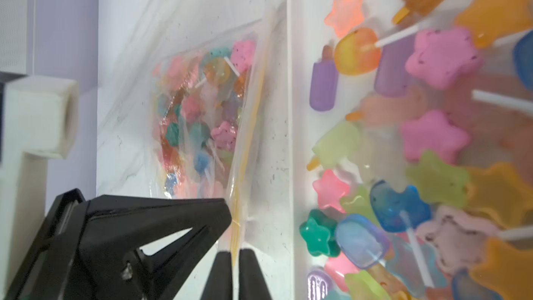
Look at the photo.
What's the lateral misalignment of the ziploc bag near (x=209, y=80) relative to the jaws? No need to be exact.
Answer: Left: 0.02 m
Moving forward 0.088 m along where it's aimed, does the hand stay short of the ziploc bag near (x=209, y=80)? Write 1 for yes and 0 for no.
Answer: 1
